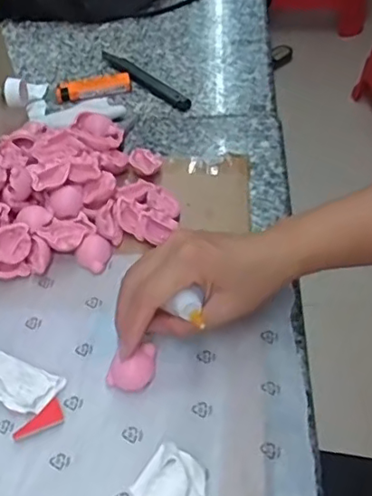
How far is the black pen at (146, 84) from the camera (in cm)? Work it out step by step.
Opposite edges: (102, 52), (190, 108)
Physical span across the view ≈ 11.2 cm
Span in the image = √((190 − 102)² + (108 − 52)²) = 104 px
Focal length ≈ 580 px
Distance from the camera = focal length × physical span ÷ span in the image = 580 × 11.2 ÷ 104 = 62.5 cm
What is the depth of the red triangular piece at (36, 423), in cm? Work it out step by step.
Opposite edges: (14, 440), (59, 400)
Physical span across the view ≈ 3.8 cm
Span in the image = √((59 − 14)² + (440 − 400)²) = 60 px
Distance from the camera = focal length × physical span ÷ span in the image = 580 × 3.8 ÷ 60 = 36.7 cm
